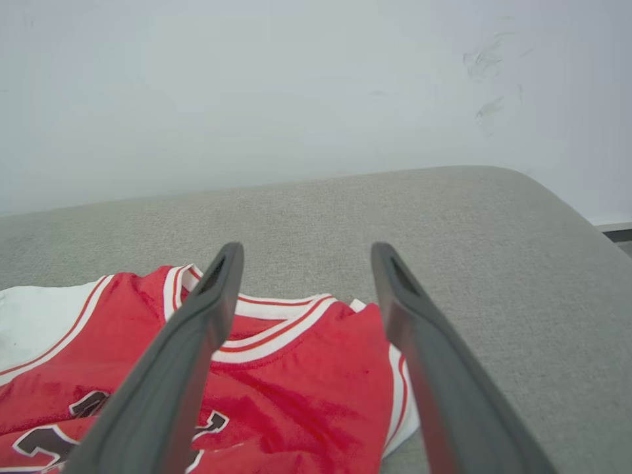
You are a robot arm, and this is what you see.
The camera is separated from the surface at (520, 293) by 10.8 in.
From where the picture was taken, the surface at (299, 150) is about 23.8 in away.
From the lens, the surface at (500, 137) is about 24.1 in away.
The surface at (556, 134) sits 24.2 in from the camera.
